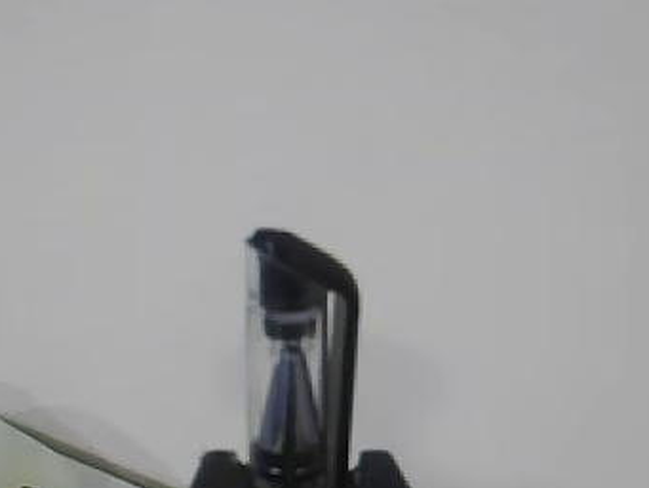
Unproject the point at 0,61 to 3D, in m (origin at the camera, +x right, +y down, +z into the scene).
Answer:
(-0.239, -0.134, 0.692)

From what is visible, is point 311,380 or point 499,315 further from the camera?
point 499,315

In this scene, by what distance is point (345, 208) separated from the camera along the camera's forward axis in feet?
1.798

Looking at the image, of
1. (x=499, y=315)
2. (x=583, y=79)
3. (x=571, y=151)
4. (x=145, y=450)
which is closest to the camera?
(x=145, y=450)

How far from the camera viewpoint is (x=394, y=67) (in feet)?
2.113

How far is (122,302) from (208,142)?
0.141 meters

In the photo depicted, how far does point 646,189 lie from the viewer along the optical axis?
53.7cm

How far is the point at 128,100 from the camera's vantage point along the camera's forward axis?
64.4 cm

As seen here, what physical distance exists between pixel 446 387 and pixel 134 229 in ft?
0.700

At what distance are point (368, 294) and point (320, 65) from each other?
8.56 inches

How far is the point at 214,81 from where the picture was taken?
65.2 cm

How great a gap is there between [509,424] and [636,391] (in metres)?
0.062

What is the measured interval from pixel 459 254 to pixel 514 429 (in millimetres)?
116

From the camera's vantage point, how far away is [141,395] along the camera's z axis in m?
0.464

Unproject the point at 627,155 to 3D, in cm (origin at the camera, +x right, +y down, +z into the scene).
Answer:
(17.8, -5.2, 55.8)

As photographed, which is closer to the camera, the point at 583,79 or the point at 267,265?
the point at 267,265

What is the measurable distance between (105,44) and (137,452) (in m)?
0.363

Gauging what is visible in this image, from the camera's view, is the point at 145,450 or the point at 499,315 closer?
the point at 145,450

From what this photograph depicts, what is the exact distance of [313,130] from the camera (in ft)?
1.979

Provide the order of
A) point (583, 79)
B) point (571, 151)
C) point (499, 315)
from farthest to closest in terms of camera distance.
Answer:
point (583, 79) > point (571, 151) > point (499, 315)

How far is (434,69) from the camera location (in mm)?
638

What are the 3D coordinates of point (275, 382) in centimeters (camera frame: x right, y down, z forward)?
(-0.5, 1.5, 10.2)

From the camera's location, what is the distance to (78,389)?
0.470 metres
